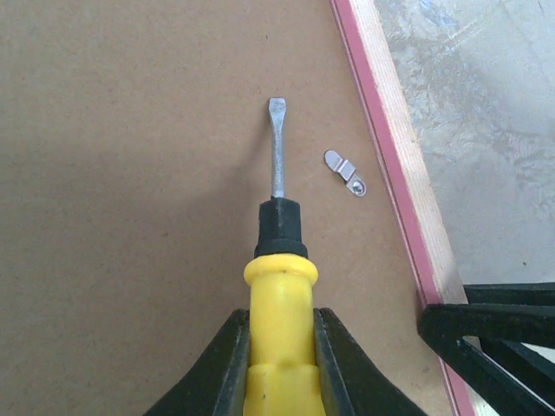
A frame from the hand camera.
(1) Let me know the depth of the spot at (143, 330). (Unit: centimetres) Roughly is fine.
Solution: 10
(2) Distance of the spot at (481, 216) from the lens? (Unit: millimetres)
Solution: 187
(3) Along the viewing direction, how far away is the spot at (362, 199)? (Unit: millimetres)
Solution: 140
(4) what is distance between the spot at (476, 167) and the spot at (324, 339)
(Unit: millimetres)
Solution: 170
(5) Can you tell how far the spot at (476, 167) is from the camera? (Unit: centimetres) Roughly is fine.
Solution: 19
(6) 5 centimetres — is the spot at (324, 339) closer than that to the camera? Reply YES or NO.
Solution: NO
